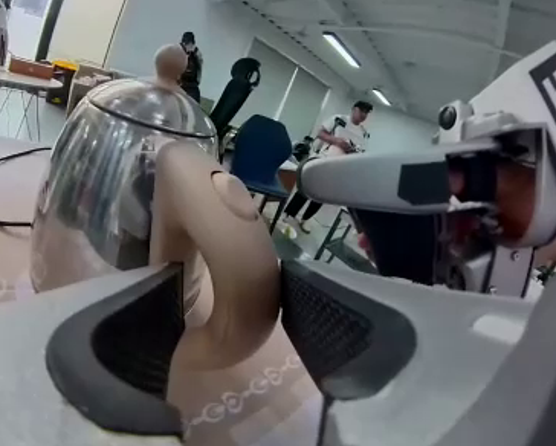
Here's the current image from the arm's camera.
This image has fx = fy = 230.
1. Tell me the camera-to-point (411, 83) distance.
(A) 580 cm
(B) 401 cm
B
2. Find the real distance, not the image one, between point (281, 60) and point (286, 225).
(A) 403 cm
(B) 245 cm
A
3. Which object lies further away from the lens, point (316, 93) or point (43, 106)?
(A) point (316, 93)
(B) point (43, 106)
A
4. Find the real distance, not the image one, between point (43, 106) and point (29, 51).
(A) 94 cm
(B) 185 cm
A
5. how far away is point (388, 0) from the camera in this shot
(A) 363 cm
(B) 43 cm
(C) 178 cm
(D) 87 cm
C
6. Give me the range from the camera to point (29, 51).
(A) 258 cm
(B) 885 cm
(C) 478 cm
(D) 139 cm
D
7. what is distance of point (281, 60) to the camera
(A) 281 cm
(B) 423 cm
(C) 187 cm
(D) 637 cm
B
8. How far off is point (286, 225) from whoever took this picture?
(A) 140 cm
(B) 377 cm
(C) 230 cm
C
